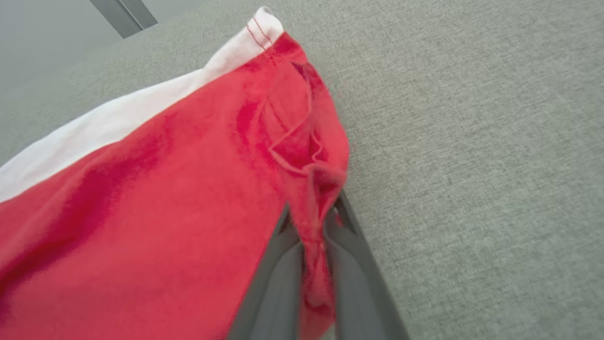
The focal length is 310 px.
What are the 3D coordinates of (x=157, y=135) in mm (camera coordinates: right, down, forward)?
(-72, -17, 155)

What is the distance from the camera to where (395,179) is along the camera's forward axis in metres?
0.131

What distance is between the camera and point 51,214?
143 millimetres

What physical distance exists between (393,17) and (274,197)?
0.458ft

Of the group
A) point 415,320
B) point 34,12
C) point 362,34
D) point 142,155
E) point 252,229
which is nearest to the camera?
point 415,320

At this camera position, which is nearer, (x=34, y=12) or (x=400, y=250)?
(x=400, y=250)

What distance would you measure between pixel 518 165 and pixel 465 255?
0.043 m

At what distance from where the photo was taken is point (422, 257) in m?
0.113

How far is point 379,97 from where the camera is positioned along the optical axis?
0.513ft

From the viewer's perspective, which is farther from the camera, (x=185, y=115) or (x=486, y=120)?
(x=185, y=115)

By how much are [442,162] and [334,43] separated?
0.338 feet

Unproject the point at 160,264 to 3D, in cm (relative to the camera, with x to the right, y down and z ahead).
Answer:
(-5.7, 3.9, 12.7)

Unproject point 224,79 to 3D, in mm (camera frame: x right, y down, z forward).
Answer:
(-41, -48, 162)

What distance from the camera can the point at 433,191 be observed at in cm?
12.4

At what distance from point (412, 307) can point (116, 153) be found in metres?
0.147

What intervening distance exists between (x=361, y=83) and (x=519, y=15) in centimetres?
9.4

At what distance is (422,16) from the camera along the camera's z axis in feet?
0.596

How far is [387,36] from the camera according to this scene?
0.180 metres

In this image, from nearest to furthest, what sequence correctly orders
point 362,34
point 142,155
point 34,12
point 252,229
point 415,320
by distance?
1. point 415,320
2. point 252,229
3. point 142,155
4. point 362,34
5. point 34,12

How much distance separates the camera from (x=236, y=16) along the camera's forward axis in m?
0.248

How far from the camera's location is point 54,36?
557mm

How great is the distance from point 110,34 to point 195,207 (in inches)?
24.01
